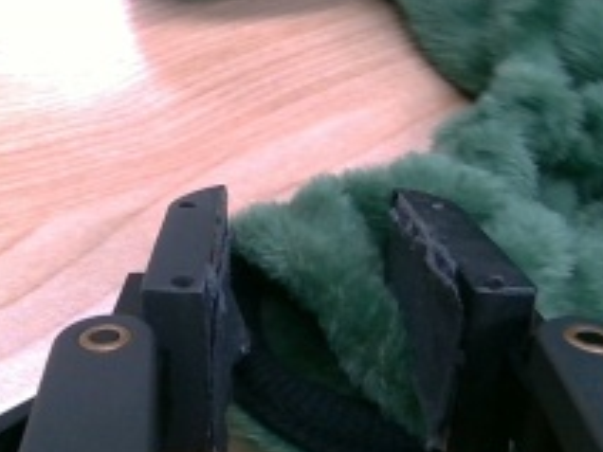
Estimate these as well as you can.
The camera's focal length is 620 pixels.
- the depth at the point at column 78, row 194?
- 11.9 centimeters
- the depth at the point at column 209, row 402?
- 7.4 centimeters
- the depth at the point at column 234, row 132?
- 13.4 centimeters
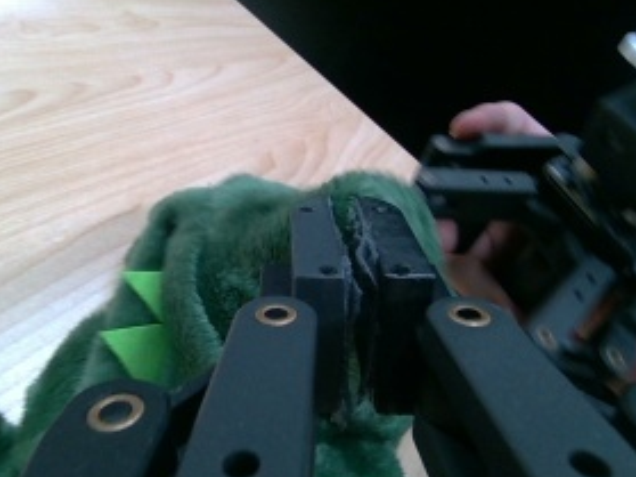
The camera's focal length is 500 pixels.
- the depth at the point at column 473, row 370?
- 6.1 centimeters
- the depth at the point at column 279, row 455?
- 5.0 centimeters
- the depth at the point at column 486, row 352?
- 6.4 centimeters
